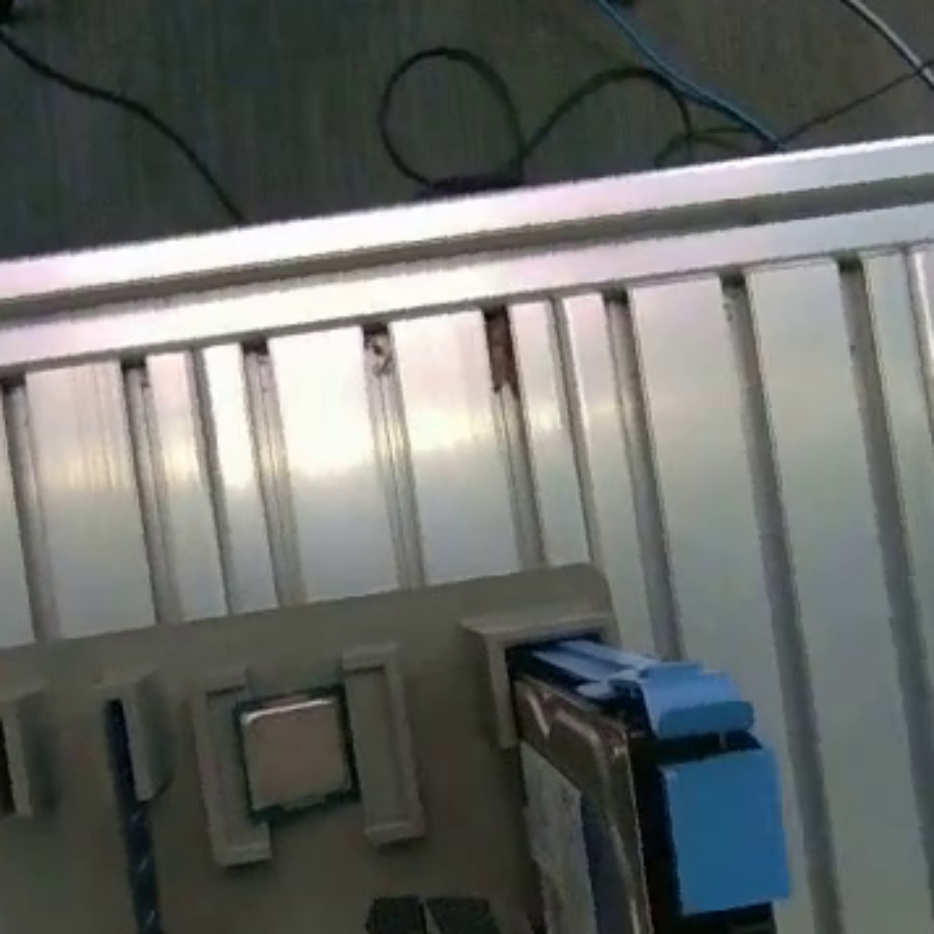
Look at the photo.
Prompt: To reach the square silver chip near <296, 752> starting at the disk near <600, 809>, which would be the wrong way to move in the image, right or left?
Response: right

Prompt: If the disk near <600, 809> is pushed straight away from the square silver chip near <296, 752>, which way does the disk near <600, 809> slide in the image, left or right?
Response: right

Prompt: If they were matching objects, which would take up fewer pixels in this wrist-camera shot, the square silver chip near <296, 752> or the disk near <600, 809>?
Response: the square silver chip

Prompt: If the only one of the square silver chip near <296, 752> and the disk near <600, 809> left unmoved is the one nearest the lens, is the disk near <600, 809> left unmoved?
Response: yes

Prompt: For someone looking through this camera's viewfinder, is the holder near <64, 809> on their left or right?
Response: left

